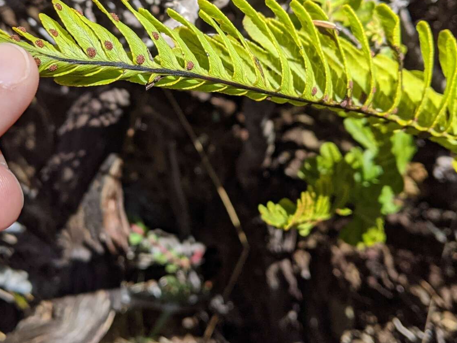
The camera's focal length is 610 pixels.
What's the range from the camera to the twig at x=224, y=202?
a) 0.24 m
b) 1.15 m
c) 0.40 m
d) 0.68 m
a)
